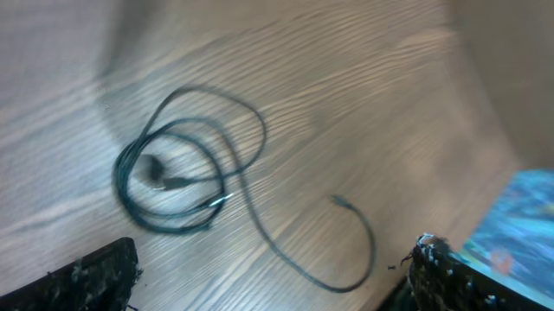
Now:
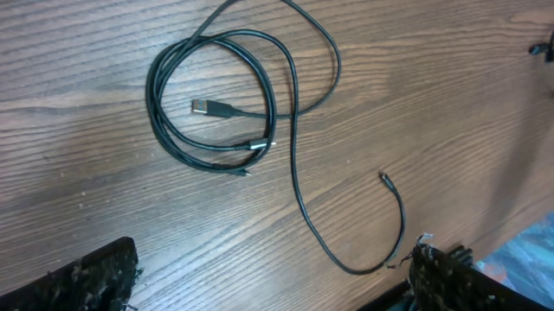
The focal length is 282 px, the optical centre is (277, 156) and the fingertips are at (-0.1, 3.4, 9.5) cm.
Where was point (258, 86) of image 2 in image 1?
[203, 157]
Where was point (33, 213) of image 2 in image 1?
out of view
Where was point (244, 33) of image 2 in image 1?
[180, 122]
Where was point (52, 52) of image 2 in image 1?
[35, 179]
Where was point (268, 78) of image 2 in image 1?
[209, 149]
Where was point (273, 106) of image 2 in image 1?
[220, 169]
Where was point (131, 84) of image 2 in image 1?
[99, 186]
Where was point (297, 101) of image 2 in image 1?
[239, 159]
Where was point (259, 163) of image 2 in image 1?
[222, 217]
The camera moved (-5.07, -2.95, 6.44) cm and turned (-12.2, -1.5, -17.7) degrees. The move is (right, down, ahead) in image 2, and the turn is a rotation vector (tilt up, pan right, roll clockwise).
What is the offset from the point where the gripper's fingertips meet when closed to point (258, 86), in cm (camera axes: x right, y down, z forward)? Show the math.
In image 1: (203, 157)
Lens distortion: small
Corrected for the turn = (203, 157) rotated by (12.2, 1.5, 17.7) degrees = (221, 75)
Disparity in x = 221 − 258 = -37 px
Pixels from centre = 221 − 277 = -56 px
Depth = (focal length × move right − pixels from centre × move ahead) ÷ disparity = (282 × (-5.07) − (-56) × 6.44) ÷ (-37) = (-1429.74 − (-360.64)) ÷ (-37) = -1069.1 ÷ (-37) = 28.9 cm
Right of the camera = (x − centre x) × depth ÷ focal length = (258 − 277) × 28.9 ÷ 282 = -1.9 cm
Down from the camera = (y − centre y) × depth ÷ focal length = (86 − 156) × 28.9 ÷ 282 = -7.2 cm
Offset = (right, down, depth) − fingertips = (-1.9, -7.2, 28.9) − (-0.1, 3.4, 9.5) = (-1.8, -10.6, 19.4) cm
Between the fingers? no
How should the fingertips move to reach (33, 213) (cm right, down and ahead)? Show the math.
In image 1: out of view, so can't triangulate
Depth by eye ≈ 23.0 cm
Right of the camera ≈ -20.2 cm
Down from the camera ≈ 4.8 cm
Offset = (right, down, depth) − fingertips = (-20.2, 4.8, 23.0) − (-0.1, 3.4, 9.5) = (-20.1, 1.4, 13.5) cm
Between the fingers? no
